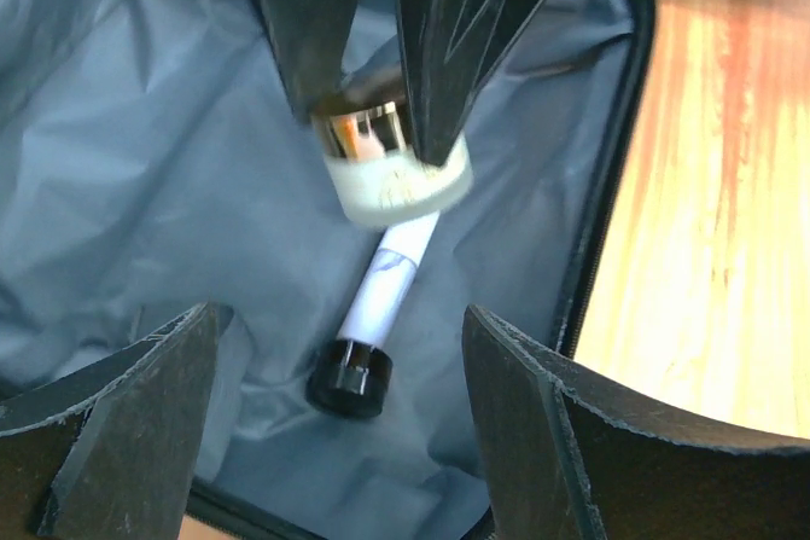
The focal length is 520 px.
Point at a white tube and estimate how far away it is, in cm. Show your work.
Pixel: (396, 261)
Edge pixels: (369, 266), (409, 284)
Apparent span = √((409 − 369)² + (284 − 266)²) = 44 px
Physical span ≈ 2.9 cm
Distance from the camera = focal length × physical span ÷ apparent span = 520 × 2.9 ÷ 44 = 34.3 cm
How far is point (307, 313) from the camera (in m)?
0.339
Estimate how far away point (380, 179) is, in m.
0.186
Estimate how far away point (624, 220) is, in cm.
38.6
